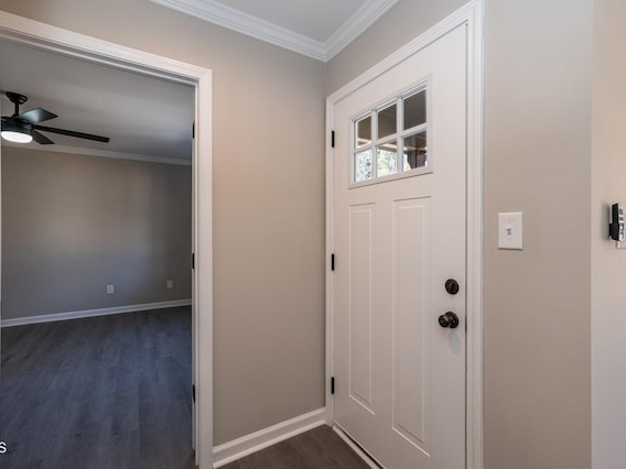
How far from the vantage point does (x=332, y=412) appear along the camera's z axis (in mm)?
1918

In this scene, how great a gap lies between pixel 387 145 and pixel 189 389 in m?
2.42

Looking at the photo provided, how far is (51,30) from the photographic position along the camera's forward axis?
129cm

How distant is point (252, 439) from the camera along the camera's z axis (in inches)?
67.6

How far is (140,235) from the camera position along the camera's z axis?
4.80m

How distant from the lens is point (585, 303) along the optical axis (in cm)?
83

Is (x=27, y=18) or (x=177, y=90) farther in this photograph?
(x=177, y=90)

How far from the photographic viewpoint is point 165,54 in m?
1.52

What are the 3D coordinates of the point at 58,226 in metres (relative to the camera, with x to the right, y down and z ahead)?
(-3.57, -0.12, 4.24)

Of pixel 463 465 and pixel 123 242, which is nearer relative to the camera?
pixel 463 465

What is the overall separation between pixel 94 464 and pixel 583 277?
2.45m

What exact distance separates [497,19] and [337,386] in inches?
79.9

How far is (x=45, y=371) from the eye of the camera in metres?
2.74

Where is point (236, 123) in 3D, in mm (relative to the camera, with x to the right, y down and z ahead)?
(-436, -635, 1686)

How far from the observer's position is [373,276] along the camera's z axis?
63.0 inches

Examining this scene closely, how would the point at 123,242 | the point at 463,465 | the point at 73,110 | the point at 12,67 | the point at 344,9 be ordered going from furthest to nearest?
the point at 123,242 > the point at 73,110 > the point at 12,67 > the point at 344,9 > the point at 463,465

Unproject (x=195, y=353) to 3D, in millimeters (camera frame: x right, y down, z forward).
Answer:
(-633, 648, 1603)

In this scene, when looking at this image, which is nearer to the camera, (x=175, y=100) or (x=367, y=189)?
(x=367, y=189)

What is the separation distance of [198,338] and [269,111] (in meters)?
1.36

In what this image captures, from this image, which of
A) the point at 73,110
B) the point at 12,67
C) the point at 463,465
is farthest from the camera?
the point at 73,110

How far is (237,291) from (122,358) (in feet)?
7.30

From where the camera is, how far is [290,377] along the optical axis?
1.85 meters

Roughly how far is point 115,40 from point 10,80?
1.87 m
